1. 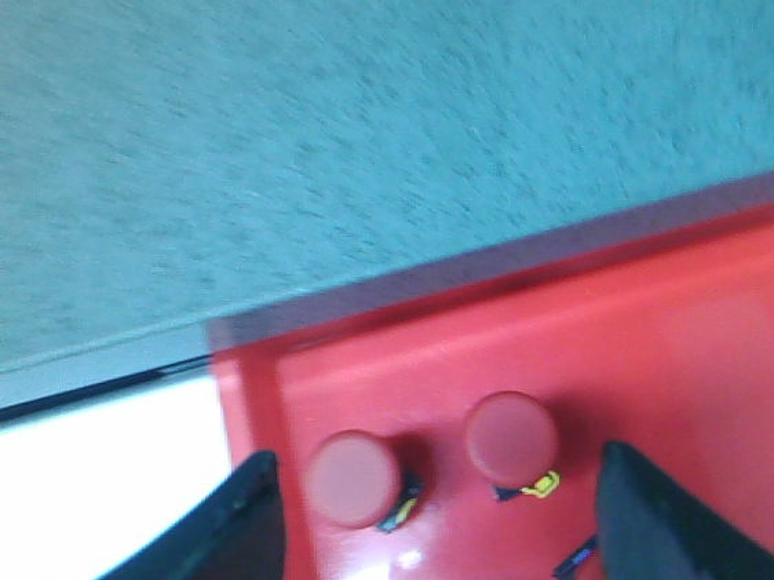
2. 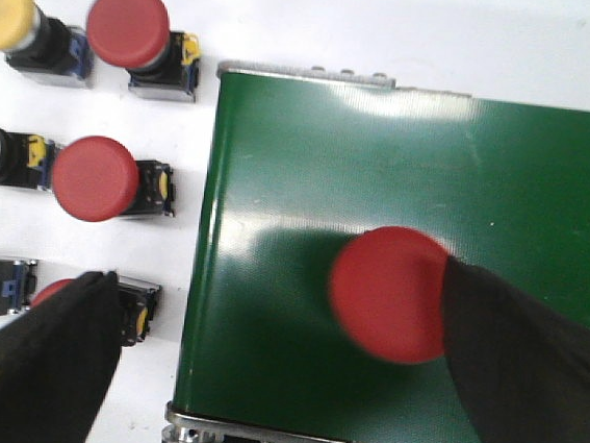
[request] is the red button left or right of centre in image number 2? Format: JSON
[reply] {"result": "left"}
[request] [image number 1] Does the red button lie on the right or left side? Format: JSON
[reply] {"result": "right"}
